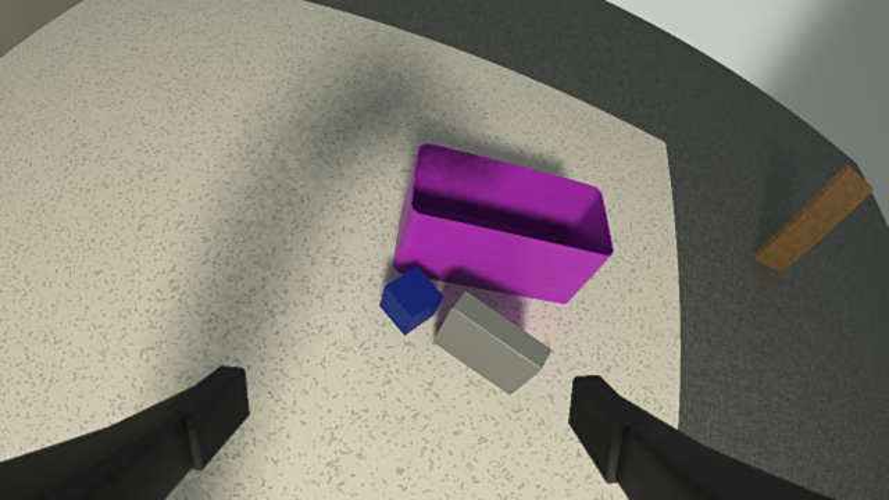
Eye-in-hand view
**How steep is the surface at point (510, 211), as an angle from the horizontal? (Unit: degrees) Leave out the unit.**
90

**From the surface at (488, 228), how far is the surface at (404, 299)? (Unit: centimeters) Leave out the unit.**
16

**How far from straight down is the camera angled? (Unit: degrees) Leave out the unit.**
38

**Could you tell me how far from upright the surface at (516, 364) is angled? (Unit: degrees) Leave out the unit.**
0

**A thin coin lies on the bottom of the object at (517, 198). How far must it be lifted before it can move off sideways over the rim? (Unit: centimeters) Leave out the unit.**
9

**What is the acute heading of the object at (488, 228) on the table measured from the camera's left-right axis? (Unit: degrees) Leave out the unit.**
4

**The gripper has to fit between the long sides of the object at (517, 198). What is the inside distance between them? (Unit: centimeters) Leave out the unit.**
9

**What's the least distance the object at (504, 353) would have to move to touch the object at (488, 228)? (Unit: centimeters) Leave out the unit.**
5

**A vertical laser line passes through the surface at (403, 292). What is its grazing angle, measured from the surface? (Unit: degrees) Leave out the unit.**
89

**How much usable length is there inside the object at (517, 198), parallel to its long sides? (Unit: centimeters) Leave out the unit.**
19

